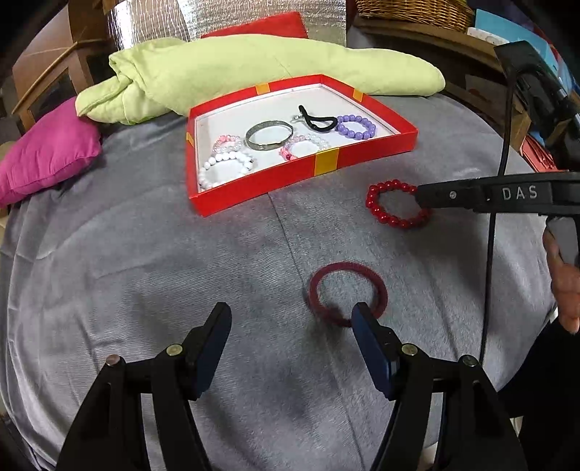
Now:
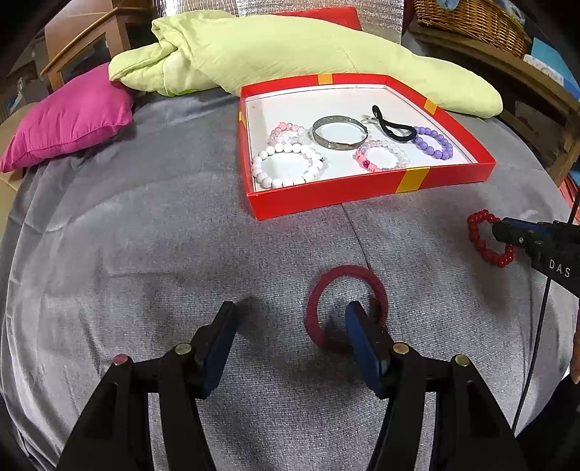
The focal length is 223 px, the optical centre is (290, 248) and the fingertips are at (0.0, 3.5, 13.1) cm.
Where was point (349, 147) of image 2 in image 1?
[276, 146]
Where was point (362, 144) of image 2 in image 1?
[287, 141]
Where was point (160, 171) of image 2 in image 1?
[128, 191]
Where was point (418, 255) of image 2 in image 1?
[330, 221]
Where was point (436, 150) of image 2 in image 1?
[357, 133]
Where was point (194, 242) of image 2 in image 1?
[157, 241]
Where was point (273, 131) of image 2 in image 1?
[215, 144]
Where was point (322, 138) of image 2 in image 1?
[253, 143]
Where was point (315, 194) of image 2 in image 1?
[243, 188]
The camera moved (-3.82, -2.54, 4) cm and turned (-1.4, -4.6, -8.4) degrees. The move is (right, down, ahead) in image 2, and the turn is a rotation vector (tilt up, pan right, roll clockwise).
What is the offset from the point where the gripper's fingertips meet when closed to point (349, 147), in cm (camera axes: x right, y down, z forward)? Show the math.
Match in image 1: (276, 146)
Lens distortion: too large to triangulate
Estimated depth ≈ 20.0 cm
Right of the camera ≈ 5.9 cm
Down from the camera ≈ -10.1 cm
From the fingertips = (right, down, depth) - fingertips = (5.9, -10.1, 20.0) - (0.0, 3.5, 13.1) = (5.9, -13.6, 6.9) cm
Is that point where the fingertips would close? no
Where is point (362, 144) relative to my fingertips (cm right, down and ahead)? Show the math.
Match in image 1: (287, 141)
Lens distortion: too large to triangulate
Estimated depth ≈ 20.3 cm
Right of the camera ≈ 7.5 cm
Down from the camera ≈ -10.7 cm
From the fingertips = (right, down, depth) - fingertips = (7.5, -10.7, 20.3) - (0.0, 3.5, 13.1) = (7.5, -14.2, 7.2) cm
Is that point where the fingertips would close? no
